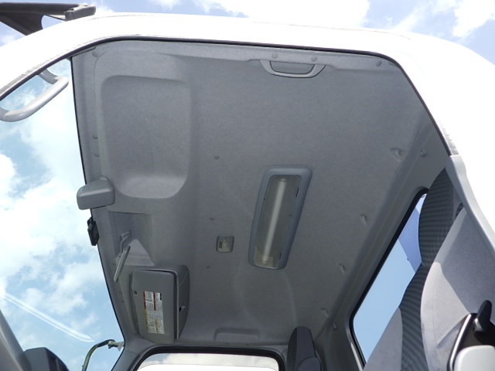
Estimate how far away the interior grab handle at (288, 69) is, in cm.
102.0
